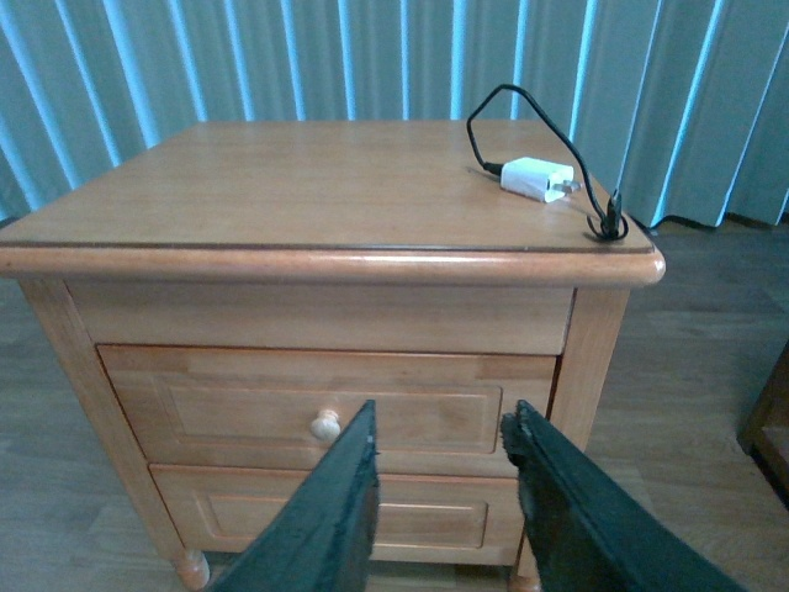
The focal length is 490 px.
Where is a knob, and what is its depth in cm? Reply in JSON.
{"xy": [326, 427], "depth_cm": 40.7}
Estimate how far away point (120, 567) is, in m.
0.65
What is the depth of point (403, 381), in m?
0.40
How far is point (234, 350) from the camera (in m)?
0.39
